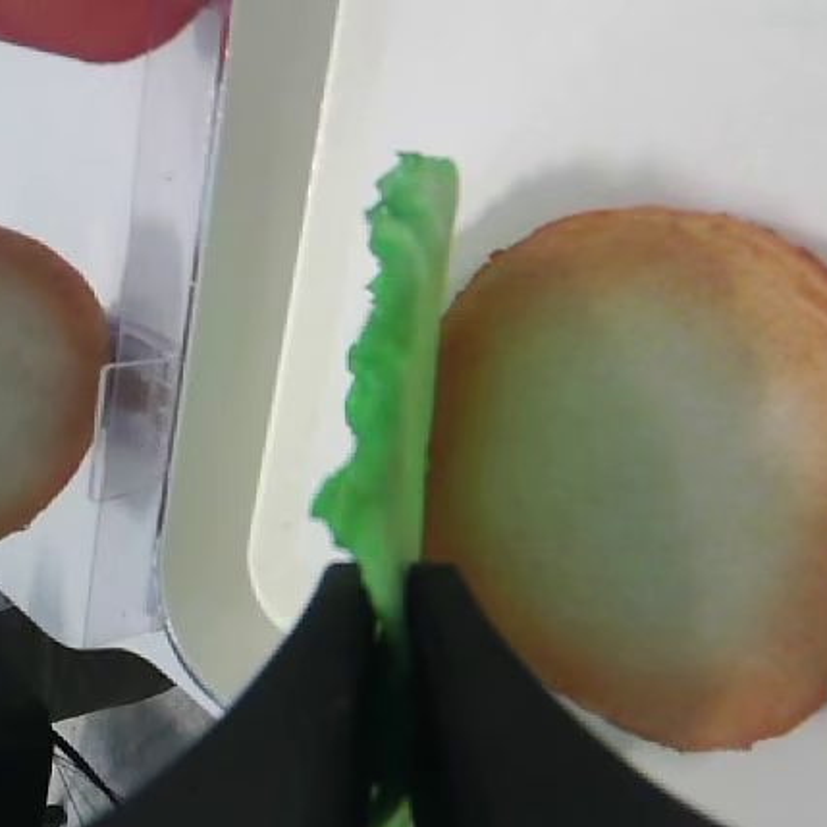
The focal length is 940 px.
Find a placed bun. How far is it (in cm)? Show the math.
Location: (681, 490)
Edge pixels: (656, 740), (706, 214)
Size in pixels = sqrt((706 - 656)^2 + (740 - 214)^2) = 528 px
Real size: about 9.3 cm
Depth = focal length * real size / size in pixels = 940 * 9.3 / 528 = 16.6 cm
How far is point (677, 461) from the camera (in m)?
0.160
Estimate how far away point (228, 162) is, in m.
0.219
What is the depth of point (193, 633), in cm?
25.2
